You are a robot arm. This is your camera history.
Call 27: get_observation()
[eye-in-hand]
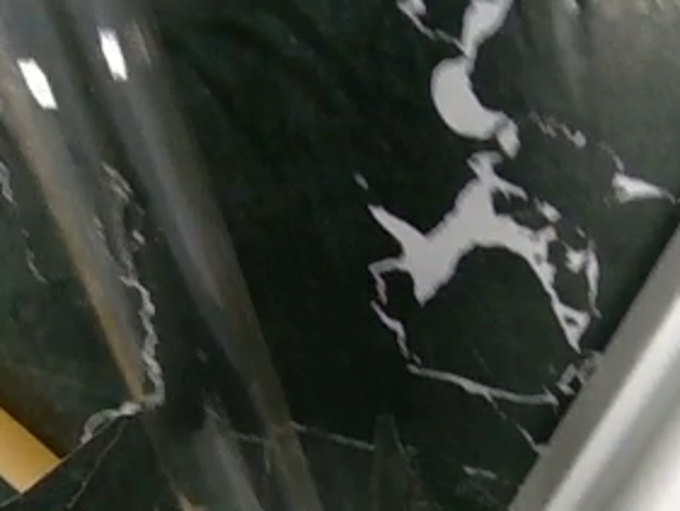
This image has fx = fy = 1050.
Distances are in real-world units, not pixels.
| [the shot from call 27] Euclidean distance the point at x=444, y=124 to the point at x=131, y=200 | 4 centimetres |
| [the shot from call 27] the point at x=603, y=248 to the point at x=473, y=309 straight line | 2 centimetres |
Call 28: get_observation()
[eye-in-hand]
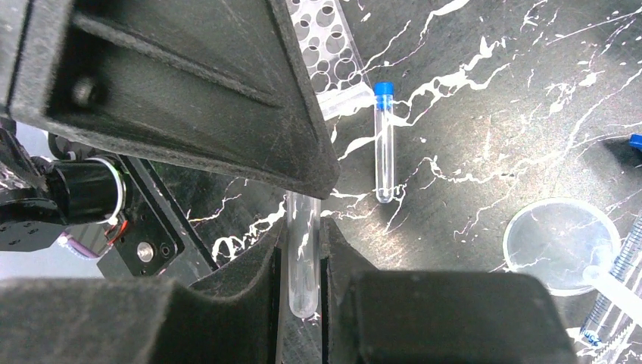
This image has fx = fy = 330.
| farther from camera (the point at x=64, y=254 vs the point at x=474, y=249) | the point at x=64, y=254 |
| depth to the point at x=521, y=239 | 22 centimetres |
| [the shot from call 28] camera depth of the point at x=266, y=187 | 28 centimetres |
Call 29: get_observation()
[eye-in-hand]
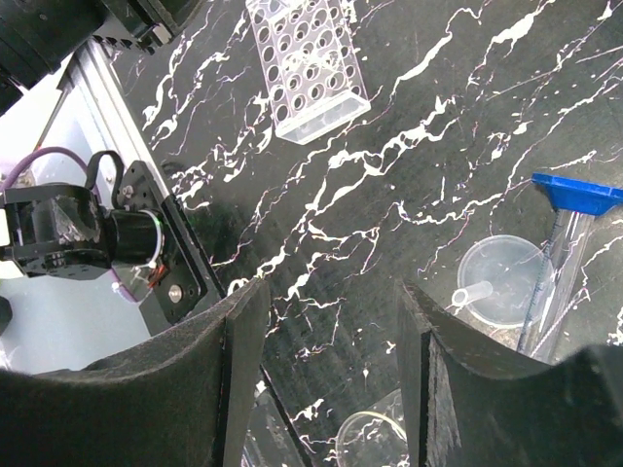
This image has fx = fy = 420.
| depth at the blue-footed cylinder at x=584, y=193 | 21 centimetres |
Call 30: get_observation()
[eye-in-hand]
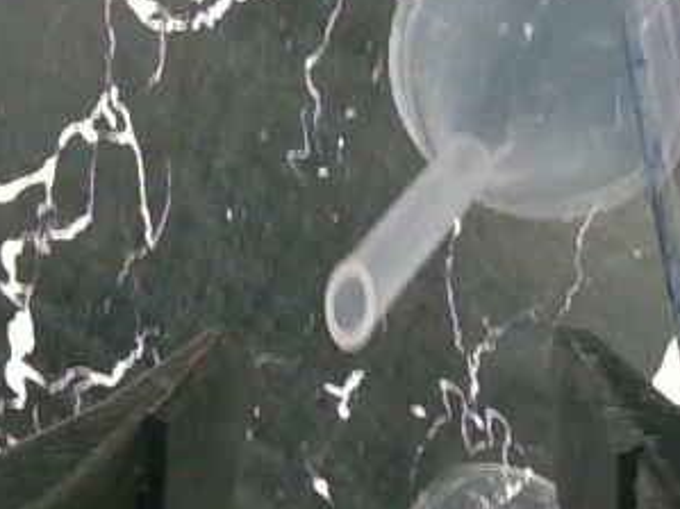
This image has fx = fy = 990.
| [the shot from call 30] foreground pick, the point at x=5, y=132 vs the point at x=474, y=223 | the point at x=474, y=223 |
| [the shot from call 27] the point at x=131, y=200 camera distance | 13 centimetres |
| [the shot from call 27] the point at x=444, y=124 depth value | 12 centimetres |
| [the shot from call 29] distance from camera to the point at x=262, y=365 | 41 centimetres |
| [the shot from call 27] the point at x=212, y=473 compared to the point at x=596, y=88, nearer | the point at x=596, y=88 |
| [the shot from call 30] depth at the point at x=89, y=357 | 29 centimetres |
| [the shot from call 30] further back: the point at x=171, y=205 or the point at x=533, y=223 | the point at x=171, y=205 |
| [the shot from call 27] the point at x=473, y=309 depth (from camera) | 14 centimetres |
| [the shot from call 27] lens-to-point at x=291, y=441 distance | 15 centimetres |
